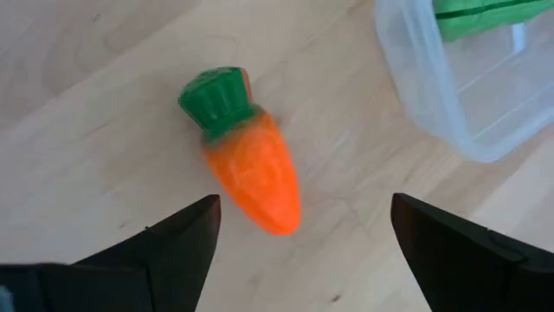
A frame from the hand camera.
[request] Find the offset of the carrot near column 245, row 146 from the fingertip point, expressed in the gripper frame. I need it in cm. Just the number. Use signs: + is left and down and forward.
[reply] [2.6, -1.5, 2.7]
